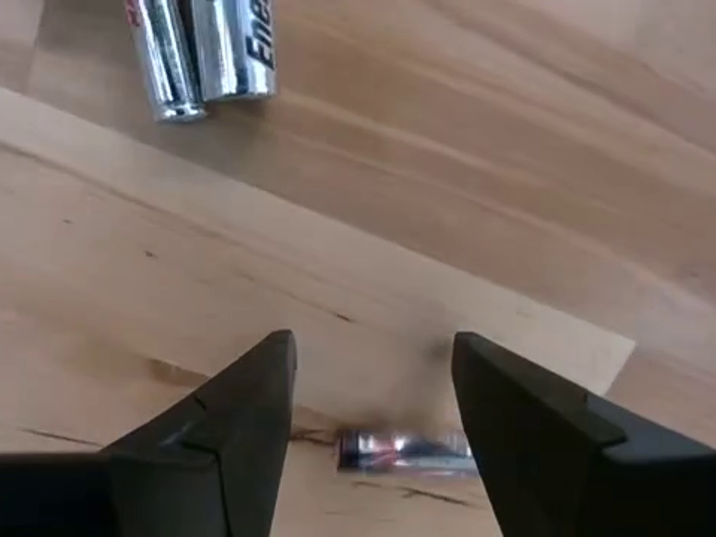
[request] Compare the depth of the surface at (671, 427) and the surface at (196, 206). Which is farther?
[reply] The surface at (671, 427).
[request] The small battery @ (403, 446) to the surface at (263, 239), how far? No need to be exact.
[reply] 0.06 meters.
[request] depth of the small battery @ (403, 446)
No need to be exact.
[reply] 0.12 meters.
[request] distance from camera to the surface at (530, 225)? No need to be exact.
[reply] 0.11 meters.
[request] Please tell me the depth of the surface at (288, 142) as seen from the camera. No need to be exact.
[reply] 0.10 meters.
[request] Can you tell how far the surface at (234, 29) is from the camera? No need to be exact.
[reply] 0.08 meters.
[request] Tell me the distance from the viewpoint to the surface at (263, 239). No need to be exact.
[reply] 0.10 meters.
[request] What's the distance to the surface at (303, 82) from the camera position? No need to be exact.
[reply] 0.10 meters.
